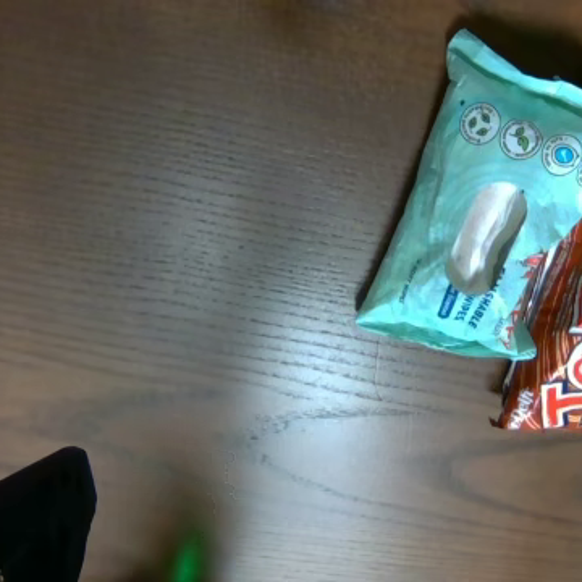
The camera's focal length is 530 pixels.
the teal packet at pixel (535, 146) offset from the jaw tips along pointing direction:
11.2 cm
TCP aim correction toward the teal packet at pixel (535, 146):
right by 6.6 cm; up by 3.8 cm
